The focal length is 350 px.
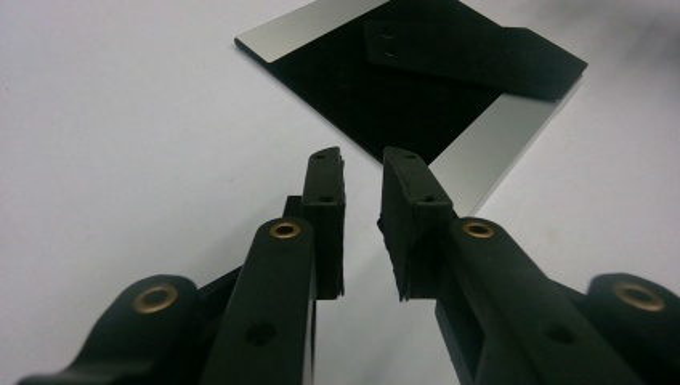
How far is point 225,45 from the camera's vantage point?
203 millimetres

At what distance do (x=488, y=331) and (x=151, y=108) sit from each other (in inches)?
6.84

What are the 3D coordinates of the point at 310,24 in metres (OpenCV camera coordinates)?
(-0.019, -0.109, 0.226)

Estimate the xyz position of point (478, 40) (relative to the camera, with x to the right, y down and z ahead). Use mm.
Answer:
(96, -105, 239)

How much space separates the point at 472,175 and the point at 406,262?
0.109 meters

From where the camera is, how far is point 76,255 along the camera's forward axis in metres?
0.126

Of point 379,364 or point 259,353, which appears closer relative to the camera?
point 259,353

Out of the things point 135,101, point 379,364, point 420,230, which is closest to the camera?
point 420,230

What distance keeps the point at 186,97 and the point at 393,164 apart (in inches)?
5.00

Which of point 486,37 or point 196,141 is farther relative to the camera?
point 486,37

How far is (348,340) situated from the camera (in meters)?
0.126

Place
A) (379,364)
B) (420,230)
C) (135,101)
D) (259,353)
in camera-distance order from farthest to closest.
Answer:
(135,101) → (379,364) → (420,230) → (259,353)

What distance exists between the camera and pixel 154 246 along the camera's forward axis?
0.133m

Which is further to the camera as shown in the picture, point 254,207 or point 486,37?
point 486,37

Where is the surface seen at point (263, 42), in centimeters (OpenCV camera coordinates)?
(-4.6, -9.0, 20.7)

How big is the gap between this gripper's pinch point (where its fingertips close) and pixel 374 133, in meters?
0.079

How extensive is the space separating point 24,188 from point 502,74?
10.08 inches

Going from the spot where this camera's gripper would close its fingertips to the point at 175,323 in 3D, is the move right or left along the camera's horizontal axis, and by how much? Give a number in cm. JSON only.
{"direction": "left", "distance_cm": 3.1}

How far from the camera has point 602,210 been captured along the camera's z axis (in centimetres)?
18.0

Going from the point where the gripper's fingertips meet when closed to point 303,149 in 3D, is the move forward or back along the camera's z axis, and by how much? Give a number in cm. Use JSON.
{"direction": "forward", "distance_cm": 6.3}

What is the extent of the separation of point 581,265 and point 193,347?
17.0 centimetres

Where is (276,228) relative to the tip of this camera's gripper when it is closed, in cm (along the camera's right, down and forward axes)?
(-1.9, 1.3, -2.9)

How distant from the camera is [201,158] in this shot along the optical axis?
15.8cm

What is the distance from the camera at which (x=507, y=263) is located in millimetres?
65

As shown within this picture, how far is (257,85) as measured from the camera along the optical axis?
0.189 m

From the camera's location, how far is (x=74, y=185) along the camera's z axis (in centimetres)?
14.1

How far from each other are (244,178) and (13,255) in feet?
0.280
